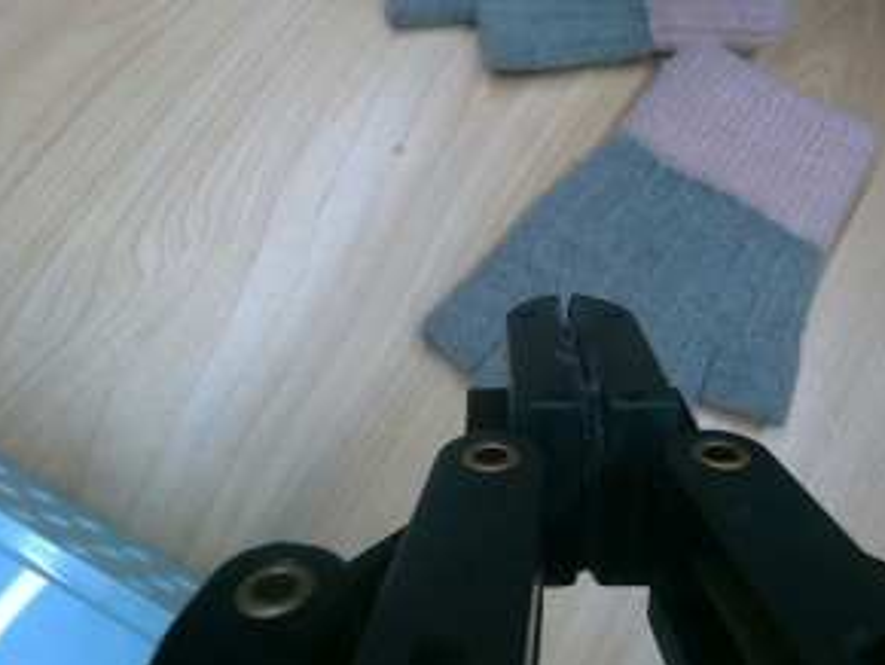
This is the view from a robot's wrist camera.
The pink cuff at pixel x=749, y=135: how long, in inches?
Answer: Approximately 3.1 in.
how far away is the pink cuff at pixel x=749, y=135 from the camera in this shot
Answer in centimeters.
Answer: 22.9 cm.
